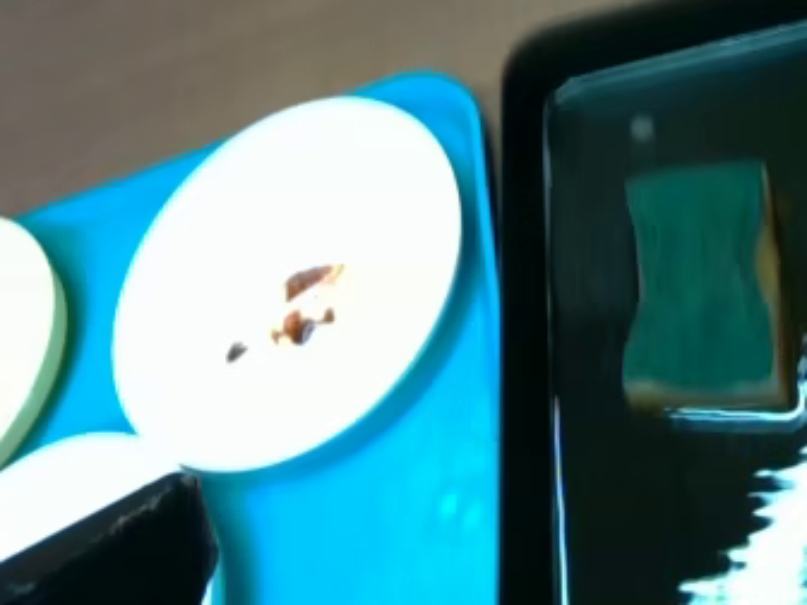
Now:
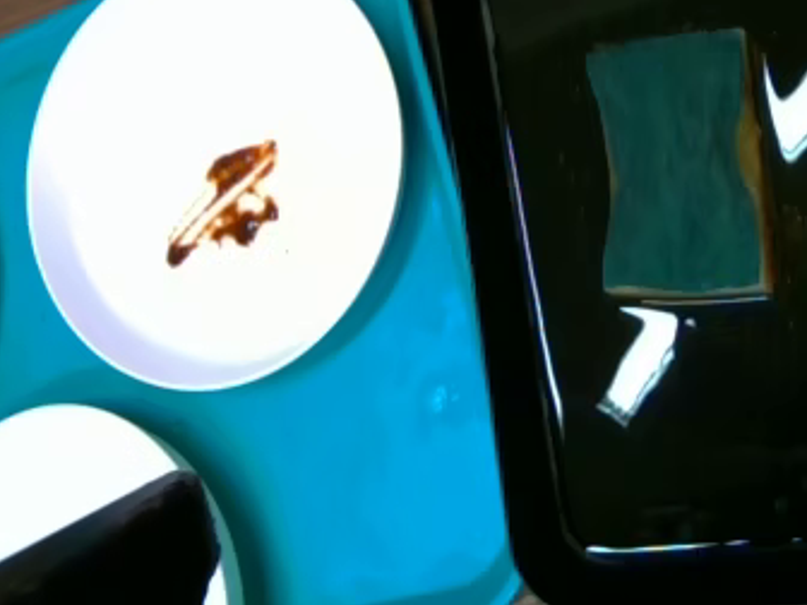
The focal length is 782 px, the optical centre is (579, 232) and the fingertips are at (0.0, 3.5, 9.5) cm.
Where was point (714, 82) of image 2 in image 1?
[737, 204]
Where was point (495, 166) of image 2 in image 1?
[538, 268]
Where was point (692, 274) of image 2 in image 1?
[708, 368]
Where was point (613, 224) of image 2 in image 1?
[638, 322]
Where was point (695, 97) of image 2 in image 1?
[719, 216]
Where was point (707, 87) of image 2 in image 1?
[730, 208]
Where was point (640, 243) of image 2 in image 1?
[660, 339]
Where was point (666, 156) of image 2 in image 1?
[690, 265]
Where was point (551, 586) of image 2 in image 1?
out of view
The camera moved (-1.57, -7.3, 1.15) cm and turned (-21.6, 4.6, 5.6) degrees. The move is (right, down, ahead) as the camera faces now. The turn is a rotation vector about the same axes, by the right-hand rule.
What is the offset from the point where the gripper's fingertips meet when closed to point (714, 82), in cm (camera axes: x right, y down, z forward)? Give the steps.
In image 1: (737, 204)
Lens distortion: small
With the camera's turn undone = (737, 204) rotated by (21.6, -4.6, -5.6) degrees = (665, -122)
Disparity in y = -122 - 82 = -204 px
Pixels from centre = -122 - 232 = -354 px
Depth = (focal length × move down - pixels from centre × move ahead) / disparity = (782 × (-7.3) - (-354) × 1.15) / (-204) = (-5708.6 - (-407.1)) / (-204) = -5301.5 / (-204) = 26.0 cm
Right of the camera = (x - centre x) × depth / focal length = (714 - 579) × 26.0 / 782 = 4.5 cm
Down from the camera = (y - centre y) × depth / focal length = (82 - 232) × 26.0 / 782 = -5.0 cm
From the fingertips = (right, down, depth) - fingertips = (4.5, -5.0, 26.0) - (0.0, 3.5, 9.5) = (4.5, -8.5, 16.5) cm
If I closed now, would that point be between the fingertips? no
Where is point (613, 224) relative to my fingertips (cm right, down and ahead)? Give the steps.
In image 1: (638, 322)
Lens distortion: small
With the camera's turn undone = (638, 322) rotated by (21.6, -4.6, -5.6) degrees = (569, 19)
Disparity in y = 19 - 224 = -205 px
Pixels from centre = 19 - 232 = -213 px
Depth = (focal length × move down - pixels from centre × move ahead) / disparity = (782 × (-7.3) - (-213) × 1.15) / (-205) = (-5708.6 - (-244.95)) / (-205) = -5463.65 / (-205) = 26.7 cm
Right of the camera = (x - centre x) × depth / focal length = (613 - 579) × 26.7 / 782 = 1.2 cm
Down from the camera = (y - centre y) × depth / focal length = (224 - 232) × 26.7 / 782 = -0.3 cm
From the fingertips = (right, down, depth) - fingertips = (1.2, -0.3, 26.7) - (0.0, 3.5, 9.5) = (1.2, -3.8, 17.2) cm
If I closed now, would that point be between the fingertips? no
